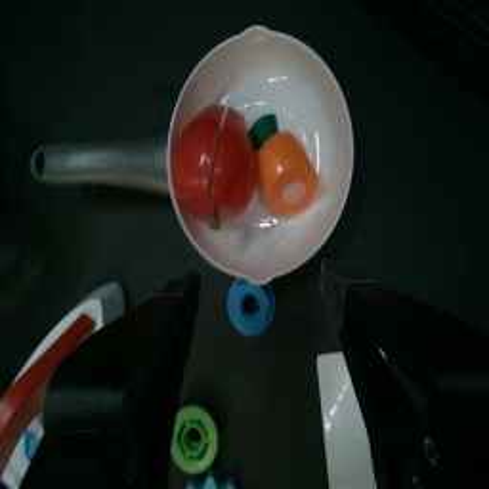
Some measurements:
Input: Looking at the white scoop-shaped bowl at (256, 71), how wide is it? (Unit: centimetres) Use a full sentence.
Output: In reality, the white scoop-shaped bowl at (256, 71) is 10.9 cm wide.
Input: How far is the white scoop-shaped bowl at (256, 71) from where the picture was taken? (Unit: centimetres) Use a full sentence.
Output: From the viewpoint of this photo, the white scoop-shaped bowl at (256, 71) is 18.3 cm away.
